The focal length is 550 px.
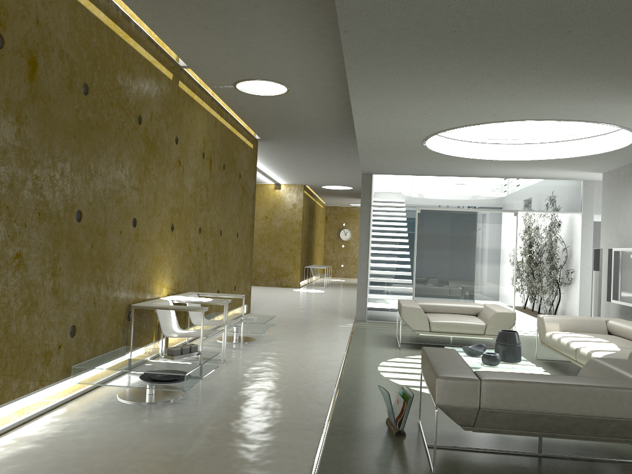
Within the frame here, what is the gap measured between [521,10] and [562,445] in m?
2.85

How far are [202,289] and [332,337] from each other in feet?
6.51

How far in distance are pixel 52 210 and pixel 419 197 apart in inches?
281

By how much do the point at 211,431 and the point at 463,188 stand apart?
7.35m

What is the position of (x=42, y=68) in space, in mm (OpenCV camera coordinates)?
(-1873, -1155, 3745)

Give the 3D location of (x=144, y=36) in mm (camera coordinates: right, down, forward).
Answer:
(-1670, -1952, 5336)

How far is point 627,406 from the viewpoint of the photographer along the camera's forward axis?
9.92ft

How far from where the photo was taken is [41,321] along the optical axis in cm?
386

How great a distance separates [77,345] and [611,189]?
25.8 feet

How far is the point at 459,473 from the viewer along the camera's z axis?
3.19 metres

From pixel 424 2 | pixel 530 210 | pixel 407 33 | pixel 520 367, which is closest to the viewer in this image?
pixel 424 2

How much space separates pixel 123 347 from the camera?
196 inches

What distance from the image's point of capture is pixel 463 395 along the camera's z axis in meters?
3.12

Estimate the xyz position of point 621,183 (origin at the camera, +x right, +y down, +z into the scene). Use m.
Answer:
(4.55, -0.80, 8.16)

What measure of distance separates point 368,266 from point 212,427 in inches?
255

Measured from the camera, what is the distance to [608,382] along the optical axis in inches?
124

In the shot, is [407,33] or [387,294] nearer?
[407,33]

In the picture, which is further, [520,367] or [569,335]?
[569,335]

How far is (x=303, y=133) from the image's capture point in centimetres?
967

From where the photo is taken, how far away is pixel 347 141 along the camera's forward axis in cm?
1022

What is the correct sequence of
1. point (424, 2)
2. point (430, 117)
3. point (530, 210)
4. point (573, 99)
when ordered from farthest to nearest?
point (530, 210), point (430, 117), point (573, 99), point (424, 2)

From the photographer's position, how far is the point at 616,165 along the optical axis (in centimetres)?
811
